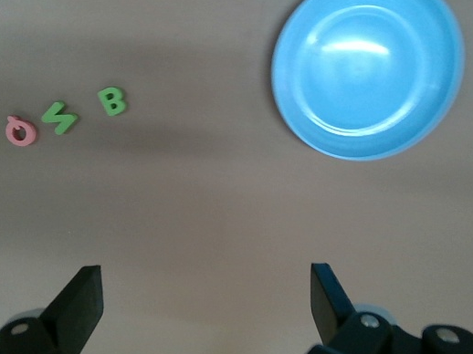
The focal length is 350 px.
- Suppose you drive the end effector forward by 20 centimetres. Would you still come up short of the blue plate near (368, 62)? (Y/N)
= Y
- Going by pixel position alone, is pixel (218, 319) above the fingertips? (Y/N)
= N
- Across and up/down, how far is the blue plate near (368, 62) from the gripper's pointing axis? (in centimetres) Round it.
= 17 to the right and 12 up
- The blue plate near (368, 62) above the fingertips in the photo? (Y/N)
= Y
